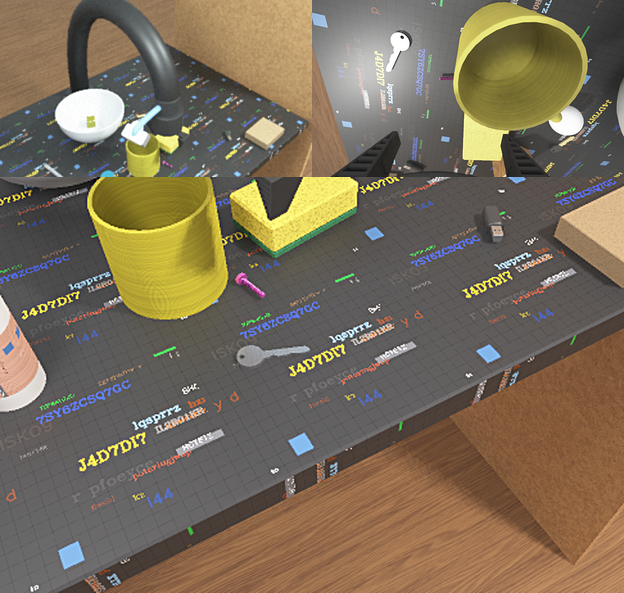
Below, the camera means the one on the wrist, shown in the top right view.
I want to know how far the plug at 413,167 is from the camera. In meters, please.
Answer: I'd say 0.291 meters.
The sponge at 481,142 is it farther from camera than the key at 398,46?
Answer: Yep.
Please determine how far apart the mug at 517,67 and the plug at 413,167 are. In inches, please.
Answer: I get 10.1 inches.
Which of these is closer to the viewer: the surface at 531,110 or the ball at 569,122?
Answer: The surface at 531,110 is the nearer one.
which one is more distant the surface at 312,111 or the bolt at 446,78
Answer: The surface at 312,111 is deeper.
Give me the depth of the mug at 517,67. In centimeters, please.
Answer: Approximately 18.5 centimeters.
